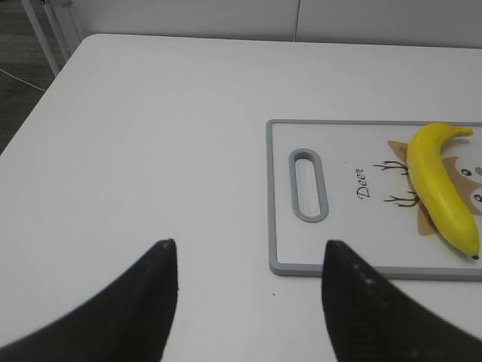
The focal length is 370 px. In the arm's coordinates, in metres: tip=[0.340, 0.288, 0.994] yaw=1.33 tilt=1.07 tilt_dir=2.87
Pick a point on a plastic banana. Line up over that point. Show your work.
Plastic banana: pixel (444, 189)
Where the gripper would land: below the picture
Error right in the picture ≈ 0.221 m
Error up in the picture ≈ 0.188 m
Picture right, in the arm's axes = (cos(yaw), sin(yaw)) = (cos(1.33), sin(1.33)) = (0.238, 0.971)
Picture up, in the arm's axes = (-sin(yaw), cos(yaw)) = (-0.971, 0.238)
Move = error right × picture right + error up × picture up = 0.221 × (0.238, 0.971) + 0.188 × (-0.971, 0.238) = (-0.130, 0.259) m
New position = tip + move = (0.340, 0.288) + (-0.130, 0.259) = (0.210, 0.547) m
Length of the move = √((-0.130)² + 0.259²) = 0.290 m
Lined up already (within 0.02 m)? 0.290 ≥ 0.02, so no
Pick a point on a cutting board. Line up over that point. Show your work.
Cutting board: pixel (279, 196)
Where the gripper would land: below the picture
Error right in the picture ≈ 0.052 m
Error up in the picture ≈ 0.204 m
Picture right, in the arm's axes = (cos(yaw), sin(yaw)) = (cos(1.33), sin(1.33)) = (0.238, 0.971)
Picture up, in the arm's axes = (-sin(yaw), cos(yaw)) = (-0.971, 0.238)
Move = error right × picture right + error up × picture up = 0.052 × (0.238, 0.971) + 0.204 × (-0.971, 0.238) = (-0.186, 0.099) m
New position = tip + move = (0.340, 0.288) + (-0.186, 0.099) = (0.154, 0.387) m
Length of the move = √((-0.186)² + 0.099²) = 0.211 m
Lined up already (within 0.02 m)? 0.211 ≥ 0.02, so no
